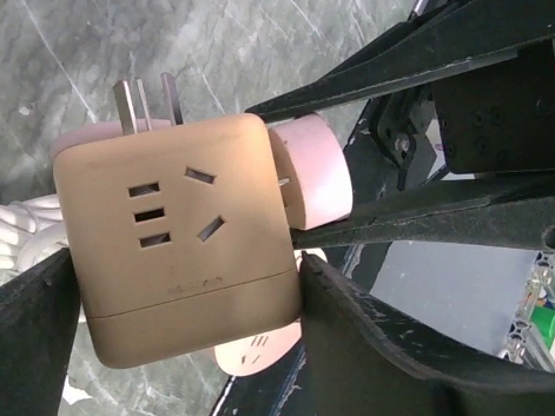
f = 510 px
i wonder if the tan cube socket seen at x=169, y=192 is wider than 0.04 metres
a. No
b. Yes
b
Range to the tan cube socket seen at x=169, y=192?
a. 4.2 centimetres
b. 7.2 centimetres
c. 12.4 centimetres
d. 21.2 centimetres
c
